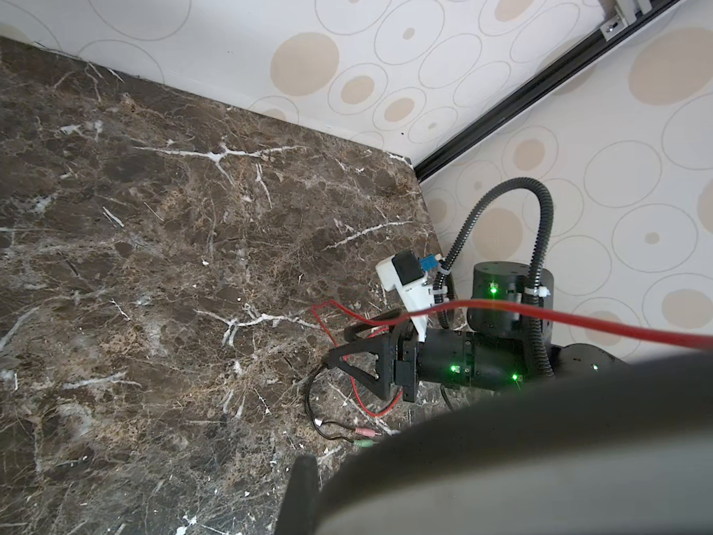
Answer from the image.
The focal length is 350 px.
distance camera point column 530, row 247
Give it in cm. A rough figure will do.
75
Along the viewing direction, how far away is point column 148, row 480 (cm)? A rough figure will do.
30
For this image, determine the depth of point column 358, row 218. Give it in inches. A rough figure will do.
25
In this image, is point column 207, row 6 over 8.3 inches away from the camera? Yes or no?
yes
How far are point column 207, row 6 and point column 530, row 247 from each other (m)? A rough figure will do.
0.67
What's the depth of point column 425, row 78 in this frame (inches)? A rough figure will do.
25
